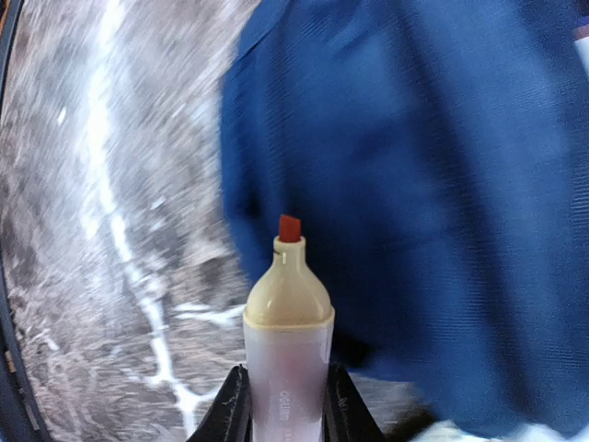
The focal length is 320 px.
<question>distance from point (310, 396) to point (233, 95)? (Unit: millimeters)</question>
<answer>131 mm</answer>
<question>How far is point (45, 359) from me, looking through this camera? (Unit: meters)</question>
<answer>0.145 m</answer>
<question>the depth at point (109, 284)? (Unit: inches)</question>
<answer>5.9 in</answer>
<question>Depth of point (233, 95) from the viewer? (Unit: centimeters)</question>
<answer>14.2 cm</answer>
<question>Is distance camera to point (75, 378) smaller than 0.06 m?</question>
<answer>no</answer>
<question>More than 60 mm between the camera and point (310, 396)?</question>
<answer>yes</answer>
